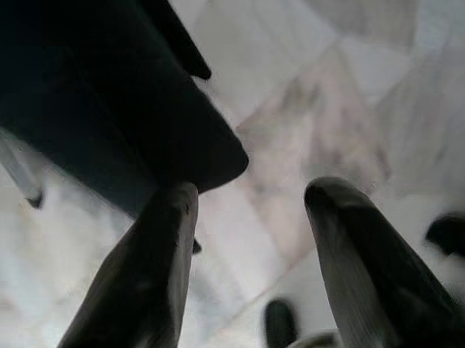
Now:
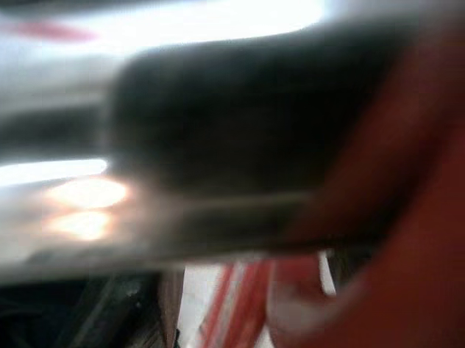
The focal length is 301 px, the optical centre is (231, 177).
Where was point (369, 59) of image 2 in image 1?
out of view
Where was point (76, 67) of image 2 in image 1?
out of view
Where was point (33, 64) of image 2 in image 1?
out of view
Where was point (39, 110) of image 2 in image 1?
out of view
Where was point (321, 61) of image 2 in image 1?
out of view
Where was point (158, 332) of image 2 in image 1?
on the gripper
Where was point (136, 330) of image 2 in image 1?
on the gripper
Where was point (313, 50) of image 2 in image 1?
out of view
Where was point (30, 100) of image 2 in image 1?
out of view
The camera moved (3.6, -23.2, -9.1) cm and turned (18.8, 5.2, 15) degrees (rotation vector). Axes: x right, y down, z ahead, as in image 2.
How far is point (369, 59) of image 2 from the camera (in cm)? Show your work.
Same point in image 1: out of view, so can't triangulate
Depth by eye ≈ 6.0 cm
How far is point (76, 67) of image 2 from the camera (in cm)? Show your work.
Same point in image 1: out of view, so can't triangulate
Depth by eye ≈ 6.5 cm
